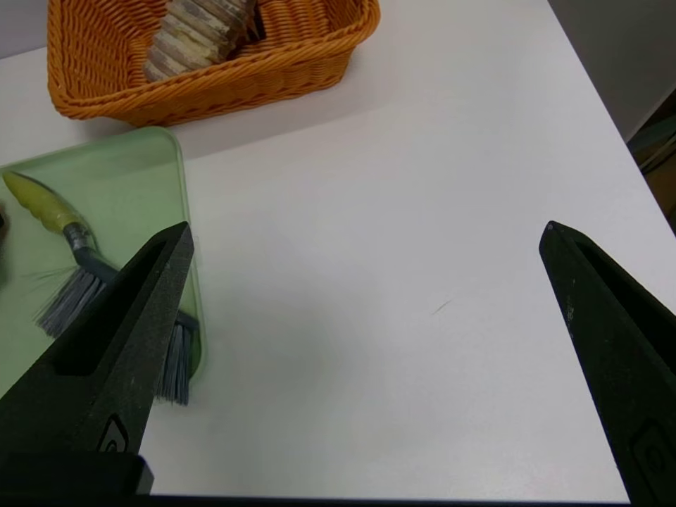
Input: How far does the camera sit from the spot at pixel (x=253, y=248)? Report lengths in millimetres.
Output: about 417 mm
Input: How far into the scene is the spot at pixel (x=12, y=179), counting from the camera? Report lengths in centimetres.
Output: about 43.4 cm
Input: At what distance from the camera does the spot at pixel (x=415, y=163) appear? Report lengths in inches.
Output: about 17.0 in
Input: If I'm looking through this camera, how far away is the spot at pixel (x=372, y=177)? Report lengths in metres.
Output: about 0.431 m
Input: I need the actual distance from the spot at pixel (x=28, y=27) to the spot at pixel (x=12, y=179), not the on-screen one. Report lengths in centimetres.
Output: about 19.5 cm
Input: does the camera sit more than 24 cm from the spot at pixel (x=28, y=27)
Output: yep
